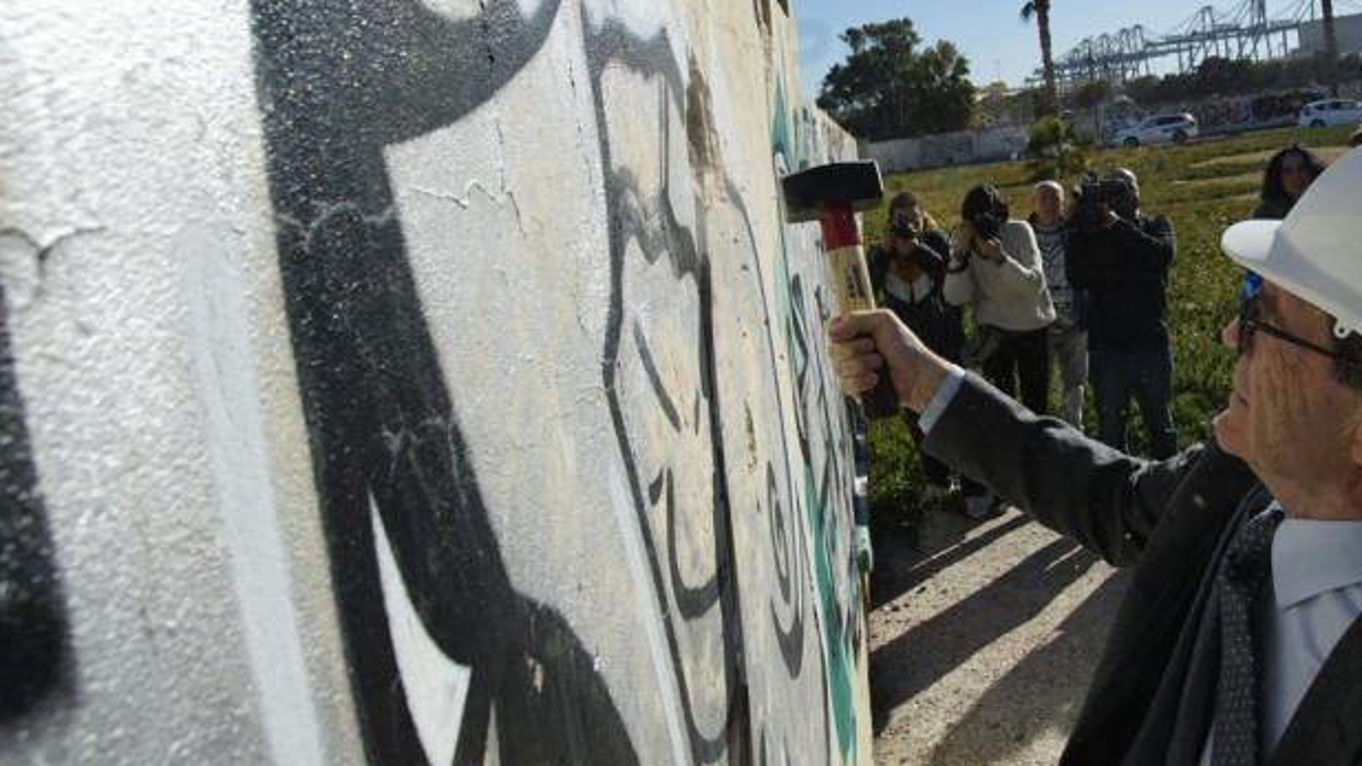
(1) Work out whether the point at (1334, 546) or the sledgehammer is the more distant one.
1) the point at (1334, 546)
2) the sledgehammer
Solution: 2) the sledgehammer
(2) Work out whether the point at (160, 740) or the white dress shirt is the more distant one.
1) the point at (160, 740)
2) the white dress shirt
Solution: 2) the white dress shirt
(3) Q: distance between the white dress shirt at (1321, 612) and the sledgehammer at (844, 243)?
1) 25 inches
2) 13 inches
Solution: 1) 25 inches
(4) Estimate how far the point at (1334, 546) lies from the point at (27, 1) in the physical scene.
1) 33 inches
2) 19 inches
3) 58 inches
Solution: 1) 33 inches
(5) Tell me how far into the scene the point at (27, 1) sits, measured from the camera.
1) 12 inches
2) 3 inches
3) 6 inches
4) 23 inches
Solution: 4) 23 inches
